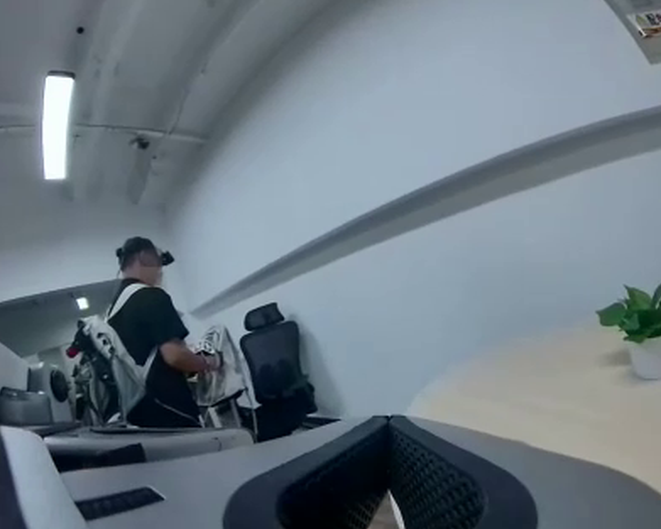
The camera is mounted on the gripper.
The point at (315, 252) sits 1821 millimeters from the camera.
Out of the point at (340, 152) and the point at (267, 404), the one further from the camera is the point at (267, 404).
In the real scene, the point at (443, 71) and the point at (267, 404) are separated by 2381 millimeters, point to point.
In camera coordinates, the point at (604, 124) has a depth of 598 millimeters.
As for the point at (443, 71) and the point at (526, 342), the farther away is the point at (443, 71).
